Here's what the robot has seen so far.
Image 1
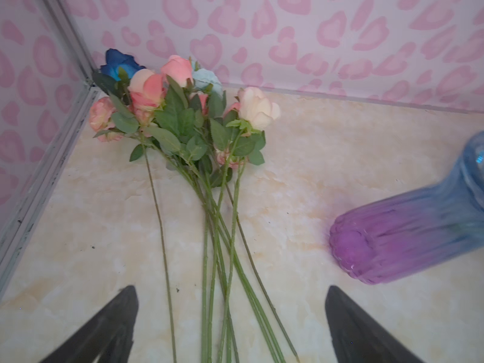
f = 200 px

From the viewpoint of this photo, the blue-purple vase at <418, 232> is 227mm away.
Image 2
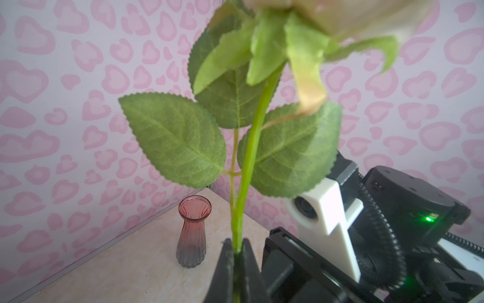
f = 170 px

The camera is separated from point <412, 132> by 471mm.
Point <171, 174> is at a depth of 79mm.
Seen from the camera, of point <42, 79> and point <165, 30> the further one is point <165, 30>.
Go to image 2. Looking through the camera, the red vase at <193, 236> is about 526mm away.
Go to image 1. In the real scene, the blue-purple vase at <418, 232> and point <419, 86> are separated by 496mm, point to point.
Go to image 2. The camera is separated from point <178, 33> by 572mm.
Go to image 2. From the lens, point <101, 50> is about 432mm away.
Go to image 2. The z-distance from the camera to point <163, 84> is 589mm.
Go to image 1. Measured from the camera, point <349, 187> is 411mm away.
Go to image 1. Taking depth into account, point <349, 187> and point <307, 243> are 145mm apart.
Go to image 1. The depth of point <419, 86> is 546mm.
